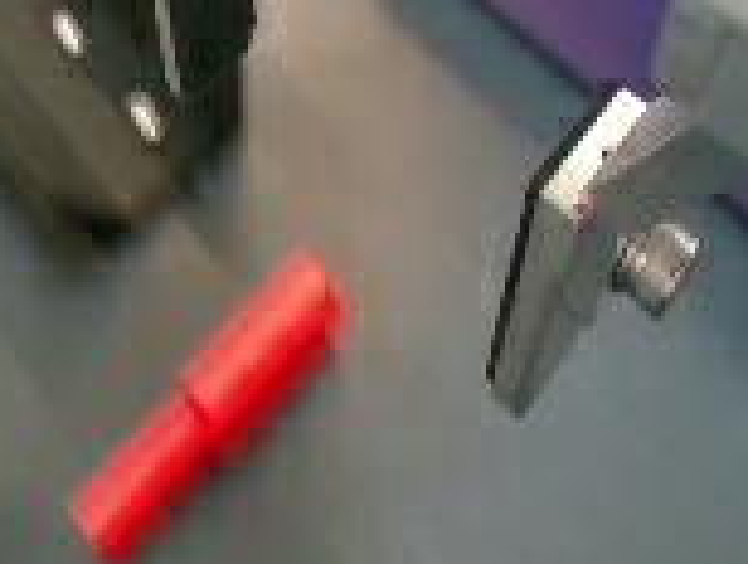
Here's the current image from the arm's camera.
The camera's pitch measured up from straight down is 38°.
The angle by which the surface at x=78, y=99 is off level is 1°.
